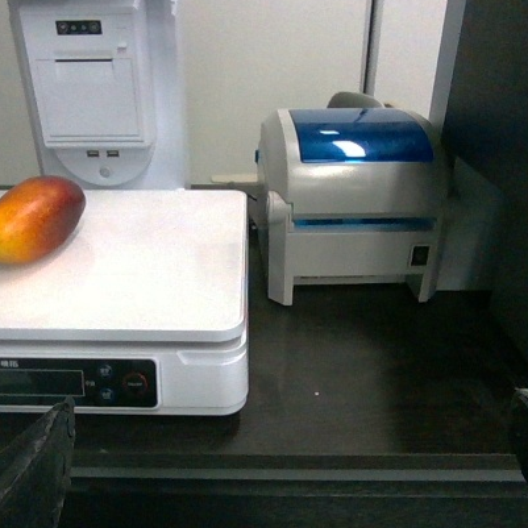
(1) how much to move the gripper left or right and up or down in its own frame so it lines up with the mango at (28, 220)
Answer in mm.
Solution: 178 mm left, 87 mm down
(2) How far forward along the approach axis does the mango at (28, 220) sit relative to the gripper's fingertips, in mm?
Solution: roughly 312 mm
